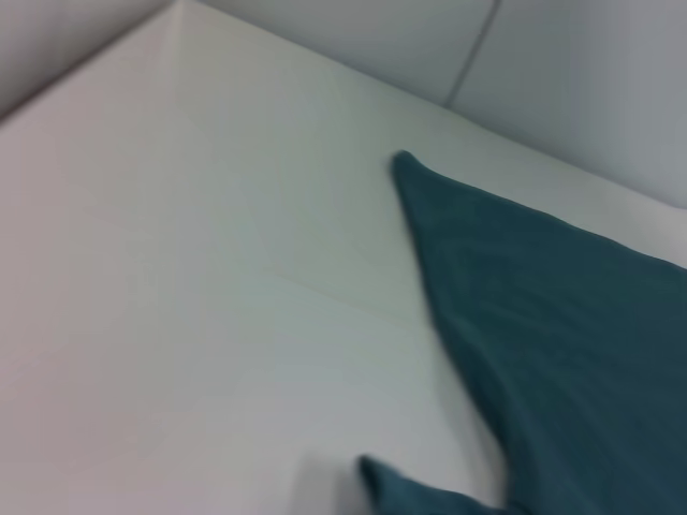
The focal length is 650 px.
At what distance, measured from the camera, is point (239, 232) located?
1.330 ft

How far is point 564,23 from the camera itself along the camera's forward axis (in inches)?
34.76

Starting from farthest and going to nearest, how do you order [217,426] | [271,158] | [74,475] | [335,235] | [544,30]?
[544,30] > [271,158] > [335,235] > [217,426] > [74,475]

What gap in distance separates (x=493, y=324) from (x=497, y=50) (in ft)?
1.92

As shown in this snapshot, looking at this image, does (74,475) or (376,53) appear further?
(376,53)

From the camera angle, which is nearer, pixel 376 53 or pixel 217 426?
pixel 217 426

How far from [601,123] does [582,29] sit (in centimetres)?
13.8

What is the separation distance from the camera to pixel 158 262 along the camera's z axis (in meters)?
0.34

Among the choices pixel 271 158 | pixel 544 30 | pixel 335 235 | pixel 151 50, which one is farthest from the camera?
pixel 544 30

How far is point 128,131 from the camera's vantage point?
0.46m

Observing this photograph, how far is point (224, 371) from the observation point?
29.4 centimetres

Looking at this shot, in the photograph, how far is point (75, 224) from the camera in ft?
1.13

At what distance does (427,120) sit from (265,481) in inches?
26.15

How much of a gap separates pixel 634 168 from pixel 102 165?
0.82 metres

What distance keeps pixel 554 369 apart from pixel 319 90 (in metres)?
0.46

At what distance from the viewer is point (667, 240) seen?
799mm

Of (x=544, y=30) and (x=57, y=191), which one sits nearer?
(x=57, y=191)

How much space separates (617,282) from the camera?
1.957ft

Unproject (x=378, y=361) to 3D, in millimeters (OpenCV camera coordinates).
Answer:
(23, 53, 348)

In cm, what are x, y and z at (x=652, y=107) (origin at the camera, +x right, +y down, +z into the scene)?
(44.6, -21.8, 93.3)

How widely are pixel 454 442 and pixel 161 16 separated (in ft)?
2.02

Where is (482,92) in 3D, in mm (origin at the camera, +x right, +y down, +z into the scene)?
(206, -239, 926)

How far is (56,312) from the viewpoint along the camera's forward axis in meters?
0.28
